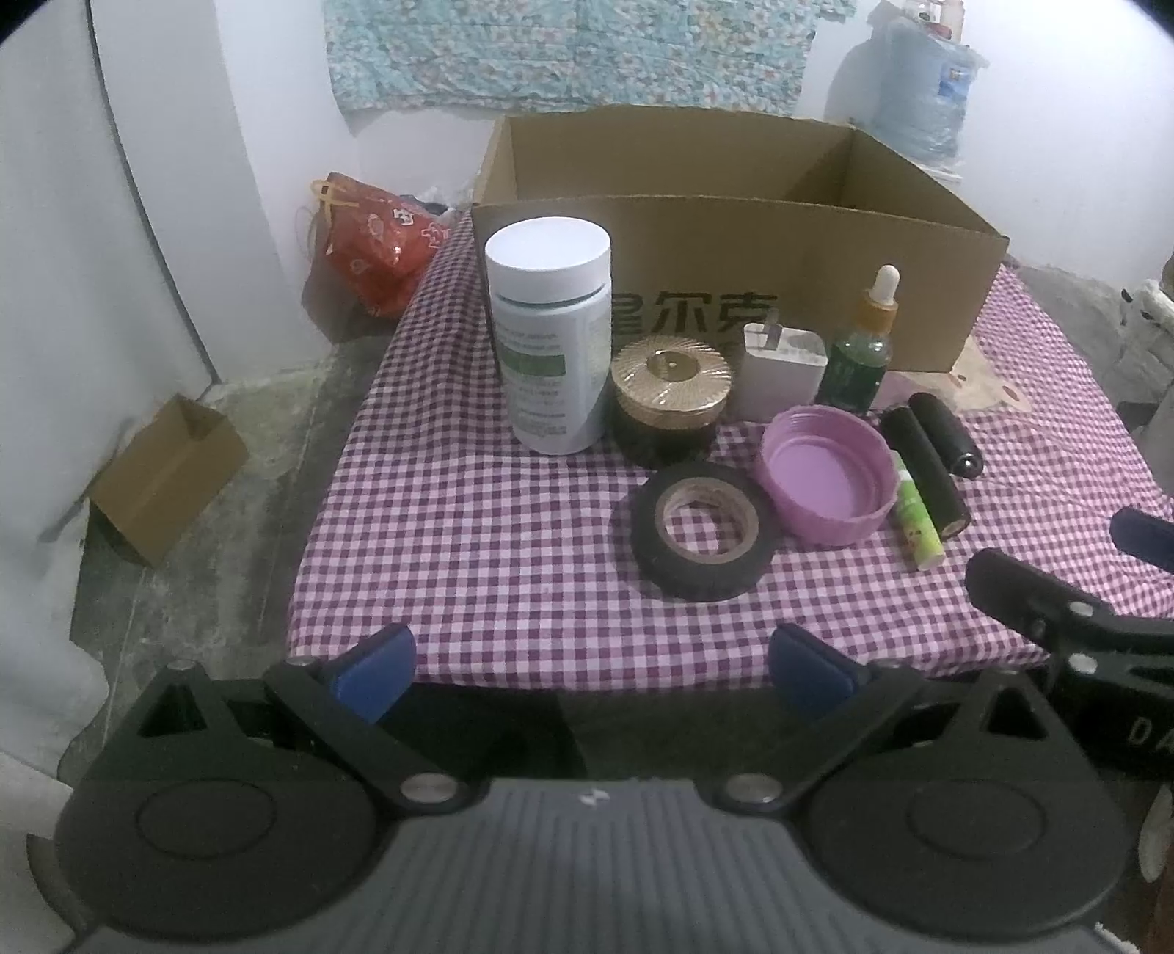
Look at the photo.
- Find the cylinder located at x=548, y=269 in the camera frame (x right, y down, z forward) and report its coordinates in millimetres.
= [-16, -89, 206]
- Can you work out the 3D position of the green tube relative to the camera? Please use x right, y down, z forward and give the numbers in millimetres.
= [163, 9, 248]
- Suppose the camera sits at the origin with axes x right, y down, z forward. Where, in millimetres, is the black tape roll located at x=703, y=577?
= [48, 35, 230]
